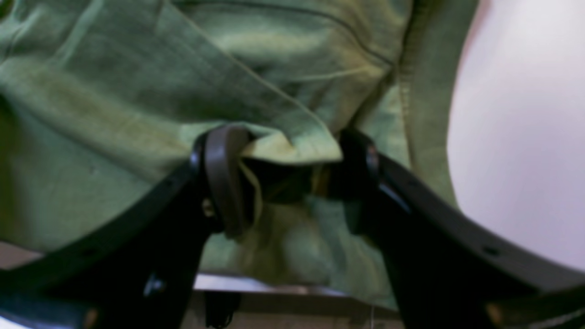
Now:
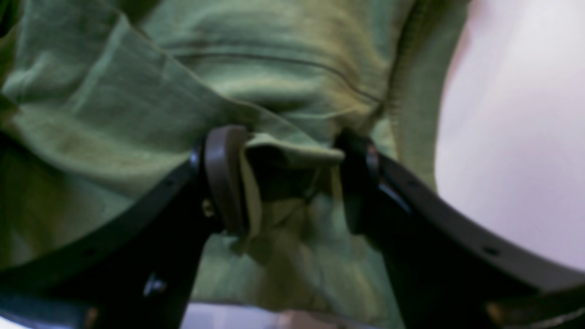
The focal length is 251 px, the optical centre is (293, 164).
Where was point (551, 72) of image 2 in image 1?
[579, 25]
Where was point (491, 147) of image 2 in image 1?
[512, 107]
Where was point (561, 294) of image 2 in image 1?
on the gripper
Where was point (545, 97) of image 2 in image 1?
[572, 53]
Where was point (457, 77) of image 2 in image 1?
[477, 30]
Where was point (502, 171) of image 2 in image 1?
[523, 133]
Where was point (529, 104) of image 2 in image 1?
[555, 61]
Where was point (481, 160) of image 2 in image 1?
[501, 121]
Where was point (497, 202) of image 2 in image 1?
[518, 167]
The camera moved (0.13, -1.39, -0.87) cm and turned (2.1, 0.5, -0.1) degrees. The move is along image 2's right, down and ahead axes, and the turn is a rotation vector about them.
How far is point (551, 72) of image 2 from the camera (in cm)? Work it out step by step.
In image 1: (579, 25)
Lens distortion: too large to triangulate
Depth ≈ 13.0 cm
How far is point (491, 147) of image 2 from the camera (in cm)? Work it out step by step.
In image 1: (512, 107)
Lens distortion: small
Corrected for the turn = (512, 107) rotated by (-2.1, -0.5, 0.1) degrees = (507, 117)
Shift in y = 117 − 147 = -30 px
Pixels from centre = 117 − 164 = -47 px
Depth = (focal length × move down − pixels from centre × move ahead) ÷ shift = (251 × (-1.39) − (-47) × (-0.87)) ÷ (-30) = (-348.89 − 40.89) ÷ (-30) = -389.78 ÷ (-30) = 13.0 cm
